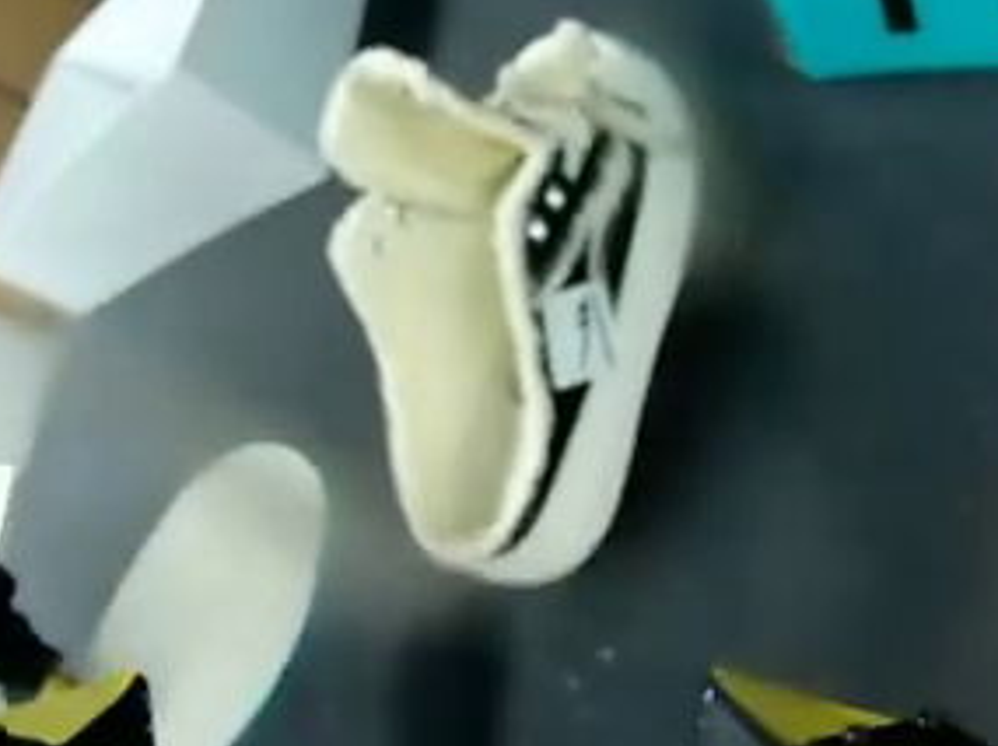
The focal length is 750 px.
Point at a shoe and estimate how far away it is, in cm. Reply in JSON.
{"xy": [509, 253], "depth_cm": 23.3}
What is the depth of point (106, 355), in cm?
64.2
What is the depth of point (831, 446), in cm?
24.2
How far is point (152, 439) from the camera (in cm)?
53.6
